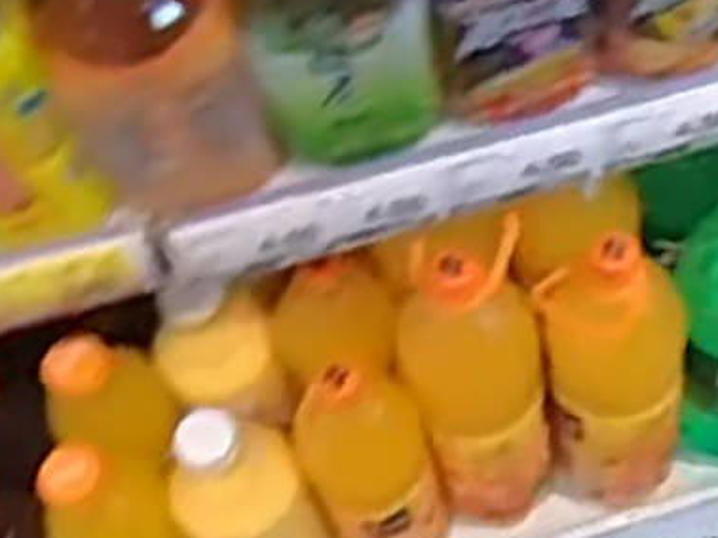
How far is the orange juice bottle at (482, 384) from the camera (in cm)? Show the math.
Edges: (447, 223), (498, 522)
Real size: about 21.6 cm
Size in pixels = sqrt((498 - 447)^2 + (522 - 223)^2) = 303 px
Focal length: about 1420 px
Depth = focal length * real size / size in pixels = 1420 * 21.6 / 303 = 101.2 cm
